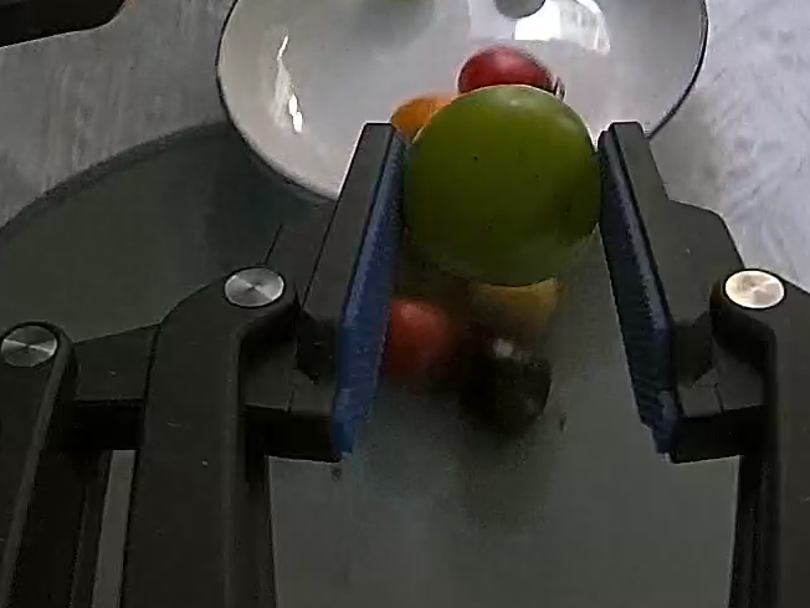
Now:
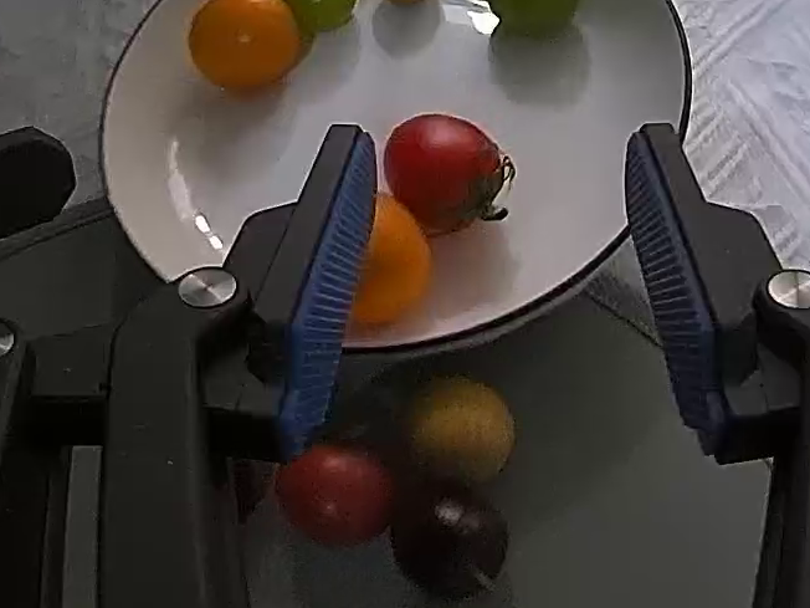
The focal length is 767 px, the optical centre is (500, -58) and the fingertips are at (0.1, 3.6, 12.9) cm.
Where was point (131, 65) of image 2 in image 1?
[236, 20]
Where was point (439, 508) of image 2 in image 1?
[495, 344]
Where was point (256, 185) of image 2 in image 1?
[347, 106]
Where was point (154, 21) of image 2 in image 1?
out of view
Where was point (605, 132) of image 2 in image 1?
[634, 76]
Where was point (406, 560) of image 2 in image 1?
[465, 395]
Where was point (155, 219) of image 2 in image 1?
[268, 126]
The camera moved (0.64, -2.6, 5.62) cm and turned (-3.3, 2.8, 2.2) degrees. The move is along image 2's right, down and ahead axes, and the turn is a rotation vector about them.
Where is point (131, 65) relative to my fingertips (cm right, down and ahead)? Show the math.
Same point in image 1: (236, 20)
Lens distortion: too large to triangulate
Depth by eye: about 22.7 cm
Right of the camera: about -12.0 cm
Down from the camera: about 4.0 cm
Offset = (right, down, depth) - fingertips = (-12.0, 4.0, 22.7) - (0.1, 3.6, 12.9) = (-12.1, 0.4, 9.8) cm
Between the fingers? no
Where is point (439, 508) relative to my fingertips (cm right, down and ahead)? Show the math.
Same point in image 1: (495, 344)
Lens distortion: too large to triangulate
Depth by eye: about 13.1 cm
Right of the camera: about -1.3 cm
Down from the camera: about 12.1 cm
Offset = (right, down, depth) - fingertips = (-1.3, 12.1, 13.1) - (0.1, 3.6, 12.9) = (-1.4, 8.5, 0.2) cm
Between the fingers? no
